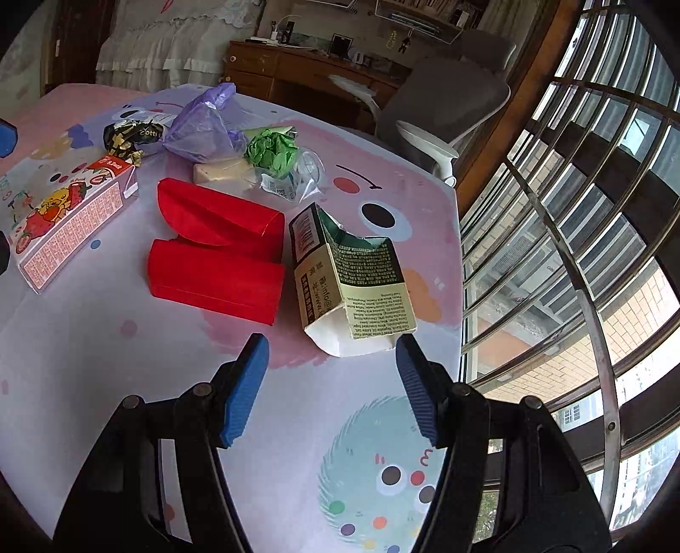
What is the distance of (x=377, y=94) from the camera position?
1.00 meters

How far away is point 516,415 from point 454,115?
92.9 centimetres

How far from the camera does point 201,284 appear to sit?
14.5 centimetres

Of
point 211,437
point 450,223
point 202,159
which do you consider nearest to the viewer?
point 211,437

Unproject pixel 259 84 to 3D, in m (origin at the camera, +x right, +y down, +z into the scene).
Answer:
(-0.399, -0.992, 1.120)

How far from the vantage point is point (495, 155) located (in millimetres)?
754

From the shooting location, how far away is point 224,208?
15.5 centimetres

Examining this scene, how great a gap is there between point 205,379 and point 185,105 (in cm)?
48.2

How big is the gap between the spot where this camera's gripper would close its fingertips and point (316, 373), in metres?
0.04

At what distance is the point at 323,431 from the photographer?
0.438 feet

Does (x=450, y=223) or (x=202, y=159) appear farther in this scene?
(x=450, y=223)

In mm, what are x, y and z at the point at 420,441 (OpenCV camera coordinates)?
(59, 118, 143)

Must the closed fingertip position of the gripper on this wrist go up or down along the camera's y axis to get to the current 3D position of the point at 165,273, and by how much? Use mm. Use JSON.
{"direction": "up", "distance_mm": 33}

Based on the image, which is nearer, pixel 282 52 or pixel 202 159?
pixel 202 159

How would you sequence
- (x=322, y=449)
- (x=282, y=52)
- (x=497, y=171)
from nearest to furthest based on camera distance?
(x=322, y=449)
(x=497, y=171)
(x=282, y=52)

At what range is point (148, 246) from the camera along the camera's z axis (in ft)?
0.56

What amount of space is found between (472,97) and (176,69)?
1.58m

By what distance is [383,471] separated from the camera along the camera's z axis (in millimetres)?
124

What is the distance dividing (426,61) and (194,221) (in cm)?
117.3

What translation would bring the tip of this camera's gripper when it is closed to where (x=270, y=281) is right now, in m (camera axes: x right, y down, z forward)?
(-0.039, -0.028, 0.026)

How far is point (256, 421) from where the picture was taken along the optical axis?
126 millimetres

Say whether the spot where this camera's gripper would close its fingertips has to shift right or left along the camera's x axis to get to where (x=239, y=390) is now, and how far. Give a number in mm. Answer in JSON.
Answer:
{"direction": "left", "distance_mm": 34}

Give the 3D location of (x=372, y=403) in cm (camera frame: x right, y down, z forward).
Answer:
(2.6, 8.9, 15.4)

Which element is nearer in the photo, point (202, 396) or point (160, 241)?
point (202, 396)

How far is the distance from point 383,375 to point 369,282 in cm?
6.8

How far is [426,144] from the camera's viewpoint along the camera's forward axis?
1.966 ft

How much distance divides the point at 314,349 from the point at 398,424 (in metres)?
0.08
